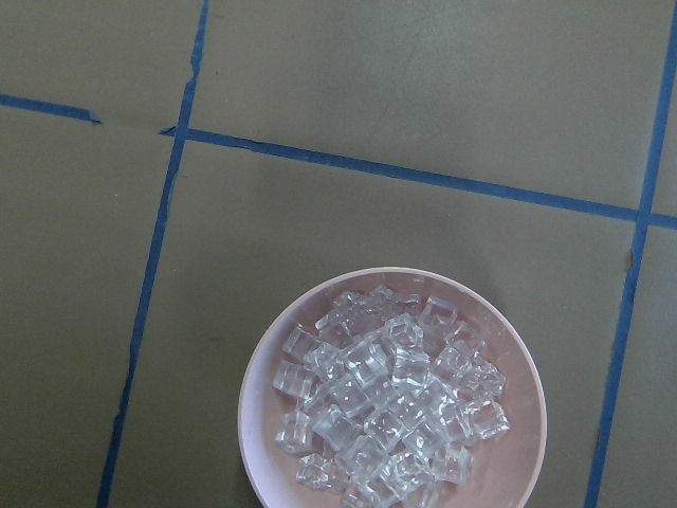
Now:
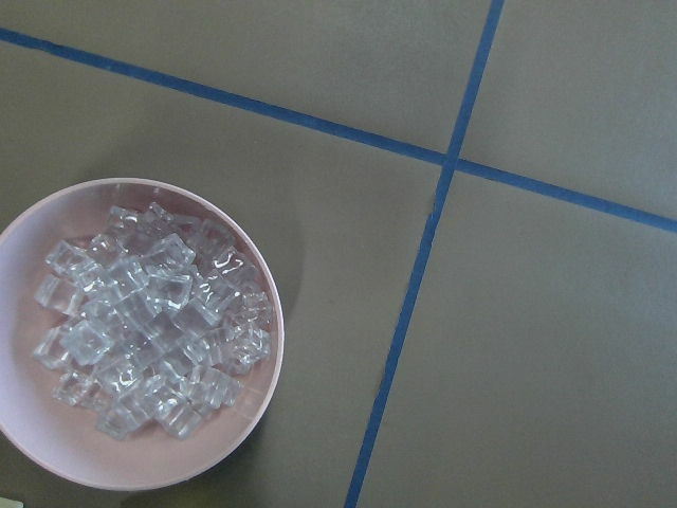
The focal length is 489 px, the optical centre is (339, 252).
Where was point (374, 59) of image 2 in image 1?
[558, 127]
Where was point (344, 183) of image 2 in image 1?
[540, 247]
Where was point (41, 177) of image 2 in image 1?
[250, 266]
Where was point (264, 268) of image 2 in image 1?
[521, 343]
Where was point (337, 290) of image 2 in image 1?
[544, 352]
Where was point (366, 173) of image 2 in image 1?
[561, 235]
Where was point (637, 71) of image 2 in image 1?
out of view
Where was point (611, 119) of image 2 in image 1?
out of view
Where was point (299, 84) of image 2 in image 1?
[488, 157]
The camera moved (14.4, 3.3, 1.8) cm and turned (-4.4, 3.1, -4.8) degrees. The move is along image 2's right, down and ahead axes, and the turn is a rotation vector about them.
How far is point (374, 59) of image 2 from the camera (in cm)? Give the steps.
Same point in image 1: (558, 127)
Lens distortion: small
With the camera's turn undone = (558, 127) rotated by (4.4, -3.1, 4.8) degrees = (542, 107)
Shift in x = 542 − 374 = 168 px
Pixels from centre = 542 − 339 = 203 px
Depth = (focal length × move right − pixels from centre × move ahead) ÷ shift = (489 × 14.4 − 203 × 1.8) ÷ 168 = (7041.6 − 365.4) ÷ 168 = 6676.2 ÷ 168 = 39.7 cm
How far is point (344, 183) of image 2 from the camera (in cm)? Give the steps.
Same point in image 1: (540, 247)
Lens distortion: small
With the camera's turn undone = (540, 247) rotated by (4.4, -3.1, 4.8) degrees = (511, 225)
Shift in x = 511 − 344 = 167 px
Pixels from centre = 511 − 339 = 172 px
Depth = (focal length × move right − pixels from centre × move ahead) ÷ shift = (489 × 14.4 − 172 × 1.8) ÷ 167 = (7041.6 − 309.6) ÷ 167 = 6732 ÷ 167 = 40.3 cm
